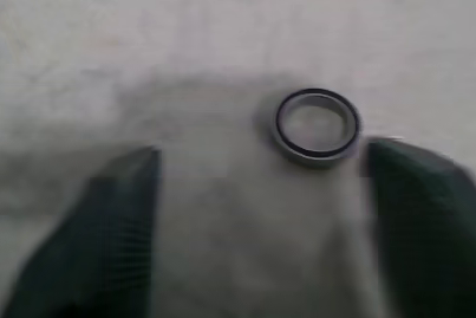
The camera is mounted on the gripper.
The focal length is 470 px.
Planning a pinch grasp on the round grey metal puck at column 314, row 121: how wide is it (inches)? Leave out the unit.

0.8

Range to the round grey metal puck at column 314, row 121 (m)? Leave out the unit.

0.116

